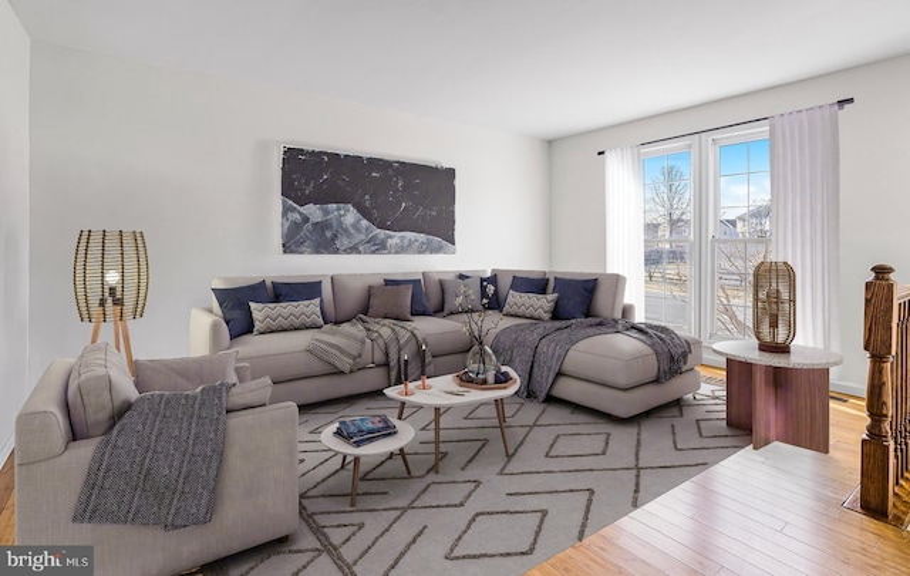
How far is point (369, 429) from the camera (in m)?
2.240
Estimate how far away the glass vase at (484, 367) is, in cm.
288.7
